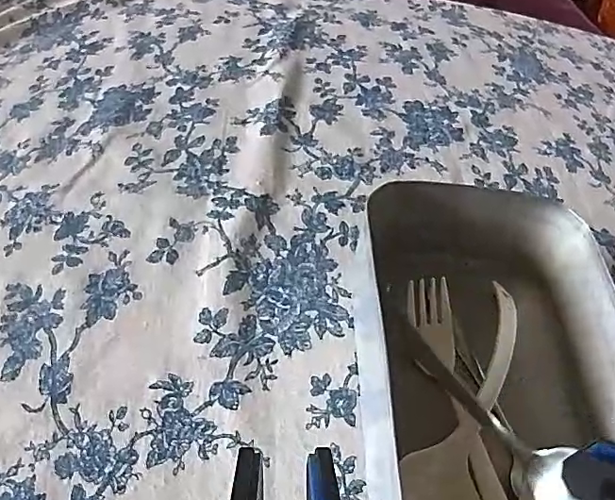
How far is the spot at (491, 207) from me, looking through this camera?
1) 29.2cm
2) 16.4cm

1

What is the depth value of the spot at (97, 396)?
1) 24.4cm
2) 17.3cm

1

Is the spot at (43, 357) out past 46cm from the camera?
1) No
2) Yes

1

